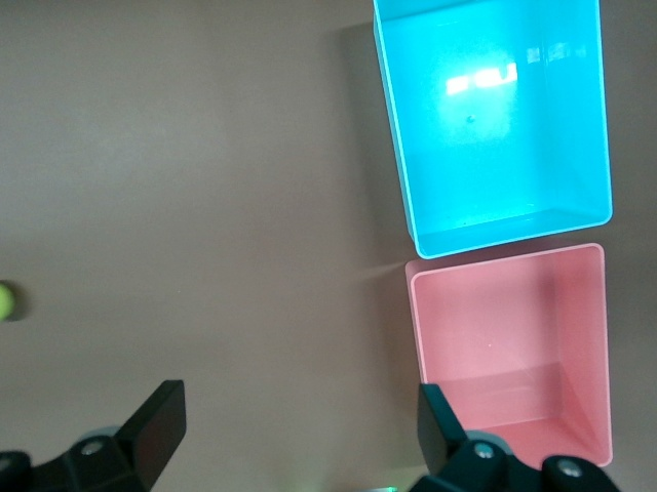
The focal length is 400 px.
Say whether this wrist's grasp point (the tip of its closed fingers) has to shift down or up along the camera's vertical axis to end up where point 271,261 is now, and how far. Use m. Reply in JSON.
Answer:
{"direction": "up", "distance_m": 0.039}

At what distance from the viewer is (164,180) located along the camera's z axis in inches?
22.23

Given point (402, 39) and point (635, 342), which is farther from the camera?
point (635, 342)

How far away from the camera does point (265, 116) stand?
54.6 cm

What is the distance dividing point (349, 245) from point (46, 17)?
50.9cm

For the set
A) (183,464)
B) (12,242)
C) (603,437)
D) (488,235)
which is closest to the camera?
(488,235)

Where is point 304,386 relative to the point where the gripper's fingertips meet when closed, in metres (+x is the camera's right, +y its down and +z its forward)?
(-0.031, 0.160, 0.459)

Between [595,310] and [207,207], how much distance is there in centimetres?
55.0

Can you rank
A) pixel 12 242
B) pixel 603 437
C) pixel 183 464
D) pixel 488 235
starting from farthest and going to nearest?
pixel 183 464 → pixel 12 242 → pixel 603 437 → pixel 488 235

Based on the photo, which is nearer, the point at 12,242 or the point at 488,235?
the point at 488,235

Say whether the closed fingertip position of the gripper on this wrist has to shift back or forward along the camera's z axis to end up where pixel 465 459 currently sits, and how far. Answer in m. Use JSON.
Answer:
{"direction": "back", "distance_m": 0.062}

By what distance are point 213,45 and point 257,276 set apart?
324 mm

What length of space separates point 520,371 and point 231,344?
17.74 inches

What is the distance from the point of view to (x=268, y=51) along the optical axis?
53.0 cm

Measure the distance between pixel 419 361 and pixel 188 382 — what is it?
1.180ft

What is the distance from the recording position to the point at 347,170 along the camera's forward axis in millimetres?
559

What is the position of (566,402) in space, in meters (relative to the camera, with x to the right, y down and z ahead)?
(0.365, 0.241, 0.611)

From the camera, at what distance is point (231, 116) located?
547mm

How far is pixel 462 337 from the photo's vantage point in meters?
0.604

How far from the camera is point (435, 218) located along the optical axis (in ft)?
1.877

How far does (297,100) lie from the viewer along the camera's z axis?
21.33 inches

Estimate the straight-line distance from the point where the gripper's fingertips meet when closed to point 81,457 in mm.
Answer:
83

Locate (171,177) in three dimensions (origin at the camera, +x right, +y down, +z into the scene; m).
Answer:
(-0.227, -0.100, 0.564)

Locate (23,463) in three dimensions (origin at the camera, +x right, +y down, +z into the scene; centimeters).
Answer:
(-8.0, 5.6, 10.3)

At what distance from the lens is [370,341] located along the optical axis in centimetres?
60.8

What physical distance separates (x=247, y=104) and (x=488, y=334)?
1.598ft
